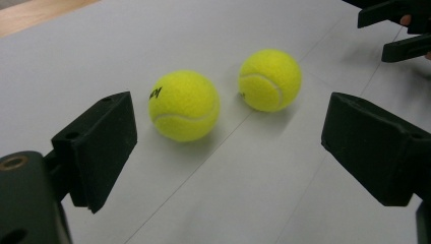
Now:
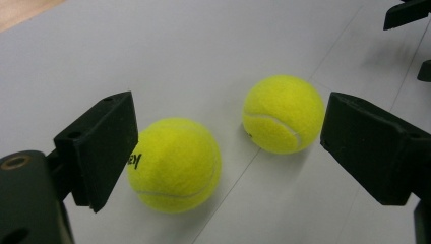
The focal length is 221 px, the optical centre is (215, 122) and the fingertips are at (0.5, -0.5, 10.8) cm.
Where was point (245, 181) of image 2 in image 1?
[239, 133]
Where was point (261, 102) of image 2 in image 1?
[252, 64]
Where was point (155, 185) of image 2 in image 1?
[170, 107]
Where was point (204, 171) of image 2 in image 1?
[207, 102]
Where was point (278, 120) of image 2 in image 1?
[263, 76]
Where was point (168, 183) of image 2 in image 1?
[180, 105]
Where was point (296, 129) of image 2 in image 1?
[277, 84]
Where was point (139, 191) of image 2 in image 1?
[157, 115]
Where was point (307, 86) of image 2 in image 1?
[287, 55]
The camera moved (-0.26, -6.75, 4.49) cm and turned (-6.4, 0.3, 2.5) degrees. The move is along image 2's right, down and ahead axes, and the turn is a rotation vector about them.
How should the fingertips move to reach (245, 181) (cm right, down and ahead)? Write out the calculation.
Match in image 1: (239, 133)
Lens distortion: small
Corrected for the turn = (239, 133) rotated by (6.4, -0.3, -2.5) degrees = (238, 107)
Disparity in y = 107 − 181 = -74 px
Pixels from centre = 107 − 122 = -15 px
Depth = (focal length × move down − pixels from centre × move ahead) ÷ disparity = (221 × (-6.75) − (-15) × 4.49) ÷ (-74) = (-1491.75 − (-67.35)) ÷ (-74) = -1424.4 ÷ (-74) = 19.2 cm
Right of the camera = (x − centre x) × depth ÷ focal length = (245 − 215) × 19.2 ÷ 221 = 2.6 cm
Down from the camera = (y − centre y) × depth ÷ focal length = (181 − 122) × 19.2 ÷ 221 = 5.1 cm
Offset = (right, down, depth) − fingertips = (2.6, 5.1, 19.2) − (0.5, -0.5, 10.8) = (2.1, 5.6, 8.4) cm
Between the fingers? no
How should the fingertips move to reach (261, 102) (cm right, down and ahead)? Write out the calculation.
Match in image 1: (252, 64)
Lens distortion: small
Corrected for the turn = (252, 64) rotated by (6.4, -0.3, -2.5) degrees = (249, 35)
Disparity in y = 35 − 102 = -67 px
Pixels from centre = 35 − 122 = -87 px
Depth = (focal length × move down − pixels from centre × move ahead) ÷ disparity = (221 × (-6.75) − (-87) × 4.49) ÷ (-67) = (-1491.75 − (-390.63)) ÷ (-67) = -1101.12 ÷ (-67) = 16.4 cm
Right of the camera = (x − centre x) × depth ÷ focal length = (261 − 215) × 16.4 ÷ 221 = 3.4 cm
Down from the camera = (y − centre y) × depth ÷ focal length = (102 − 122) × 16.4 ÷ 221 = -1.5 cm
Offset = (right, down, depth) − fingertips = (3.4, -1.5, 16.4) − (0.5, -0.5, 10.8) = (2.9, -1.0, 5.6) cm
Between the fingers? no
